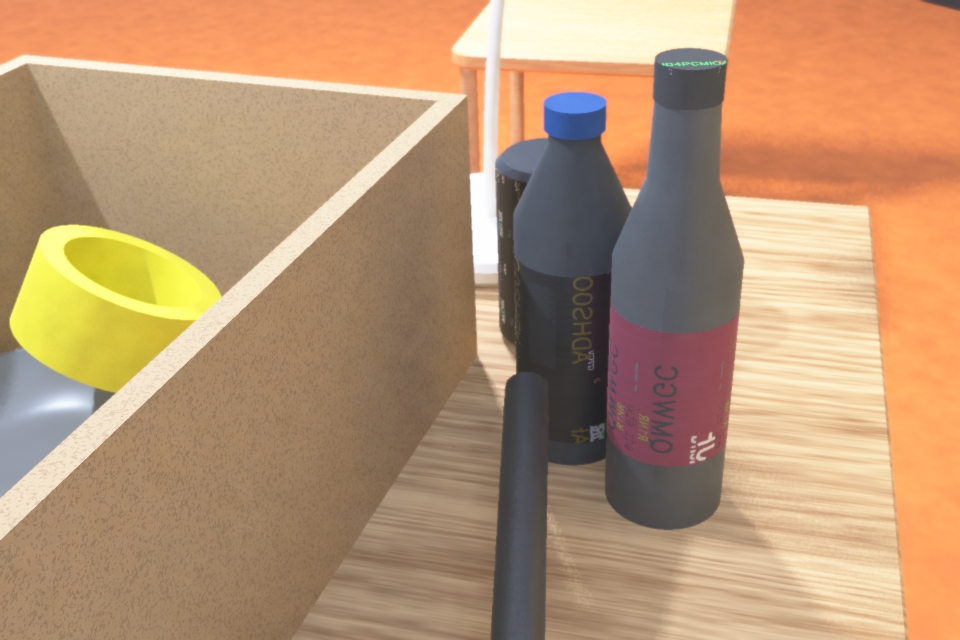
Am I right that the bottle located at (569, 274) is closer to the camera than the spot at (132, 265), or not? Answer: Yep
Relative to the spot at (521, 576), how far back does the spot at (696, 546) sit? Answer: 89 mm
which one closer to camera, the spot at (47, 4) or the spot at (653, 422)? Answer: The spot at (653, 422)
Judging by depth only, is the spot at (866, 312) nearer to the viewer than the spot at (227, 64)? Answer: Yep
How far would I have to move to get from the spot at (132, 265) to the bottle located at (569, 274) in a straight line? Answer: 263 mm
Straight-line distance, the spot at (866, 312) to the spot at (521, 576)? Answer: 379 mm
Can you estimate how far the spot at (227, 64) is from the spot at (653, 422)? Answer: 2965 mm
